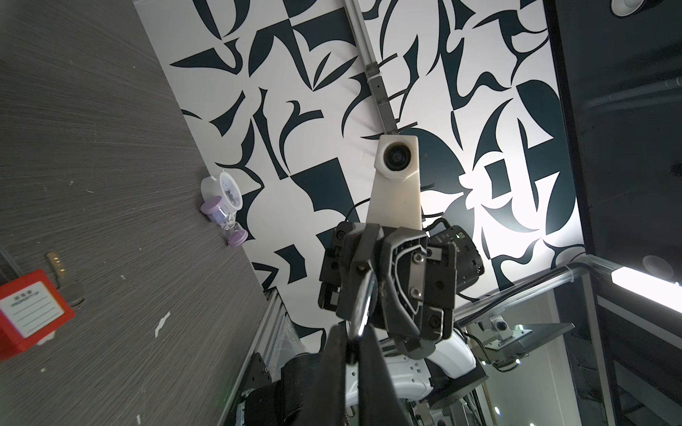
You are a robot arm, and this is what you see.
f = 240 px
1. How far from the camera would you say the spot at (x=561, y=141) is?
673 millimetres
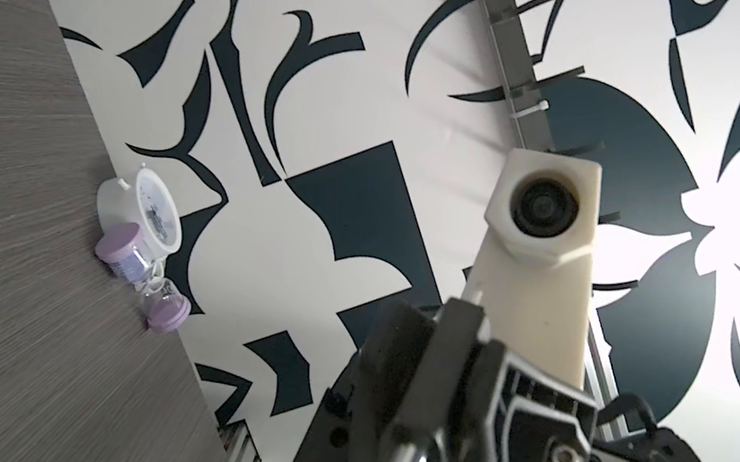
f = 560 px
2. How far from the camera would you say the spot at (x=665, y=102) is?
633 millimetres
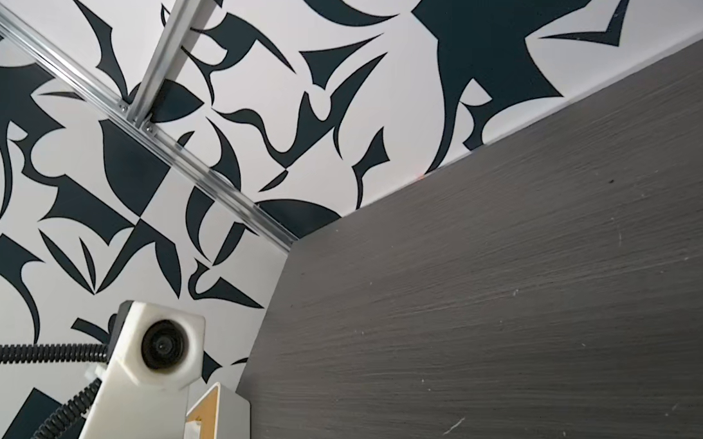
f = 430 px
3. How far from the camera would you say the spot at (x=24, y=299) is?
574 millimetres
